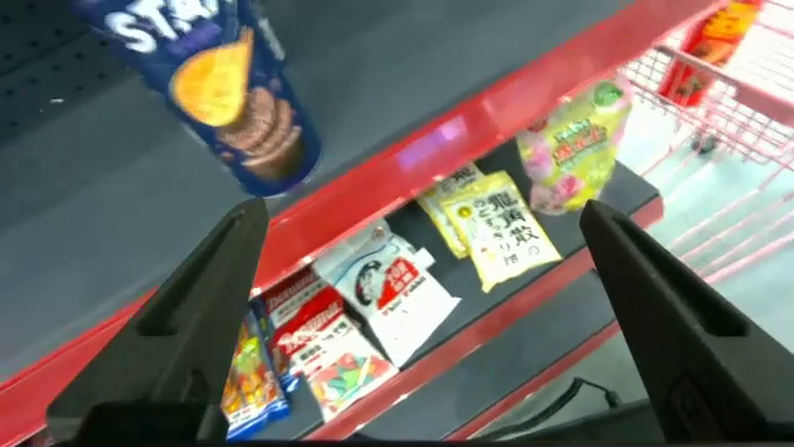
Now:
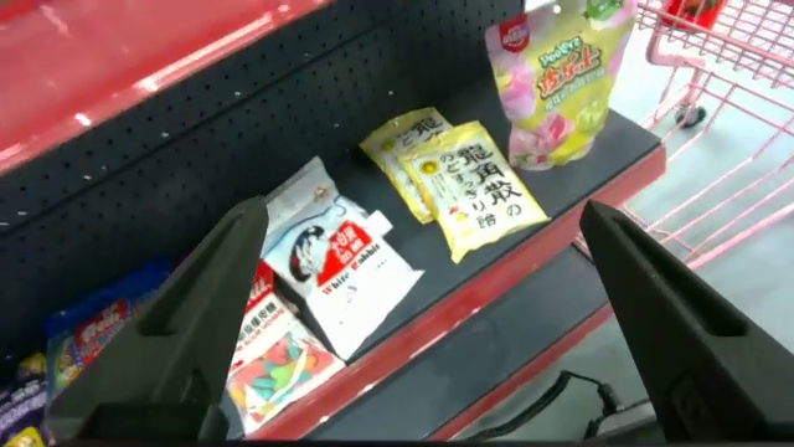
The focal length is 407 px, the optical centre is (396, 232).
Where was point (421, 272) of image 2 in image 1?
[458, 299]
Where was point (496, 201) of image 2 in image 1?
[519, 243]
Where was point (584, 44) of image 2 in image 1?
[592, 124]
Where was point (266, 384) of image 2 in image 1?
[339, 384]
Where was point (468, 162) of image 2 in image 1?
[496, 208]
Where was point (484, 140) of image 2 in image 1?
[510, 189]
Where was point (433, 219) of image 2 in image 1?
[467, 254]
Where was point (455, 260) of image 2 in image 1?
[486, 290]
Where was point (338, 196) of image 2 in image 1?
[391, 236]
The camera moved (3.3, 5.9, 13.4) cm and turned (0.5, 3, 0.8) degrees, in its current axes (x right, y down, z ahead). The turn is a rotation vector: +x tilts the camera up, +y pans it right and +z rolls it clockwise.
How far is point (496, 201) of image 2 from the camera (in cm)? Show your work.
Match in image 1: (519, 243)
Lens distortion: small
With the camera's turn undone = (519, 243) rotated by (-0.5, -3, -0.8) degrees = (496, 245)
Parallax in y = 245 − 201 = 44 px
Pixels from centre = 245 − 232 = 13 px
Depth = (focal length × move down − pixels from centre × move ahead) ÷ parallax = (407 × 5.9 − 13 × 13.4) ÷ 44 = (2401.3 − 174.2) ÷ 44 = 2227.1 ÷ 44 = 50.6 cm
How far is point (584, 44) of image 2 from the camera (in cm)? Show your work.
Match in image 1: (592, 124)
Lens distortion: small
With the camera's turn undone = (592, 124) rotated by (-0.5, -3, -0.8) degrees = (565, 128)
Parallax in y = 128 − 44 = 84 px
Pixels from centre = 128 − 232 = -104 px
Depth = (focal length × move down − pixels from centre × move ahead) ÷ parallax = (407 × 5.9 − (-104) × 13.4) ÷ 84 = (2401.3 − (-1393.6)) ÷ 84 = 3794.9 ÷ 84 = 45.2 cm
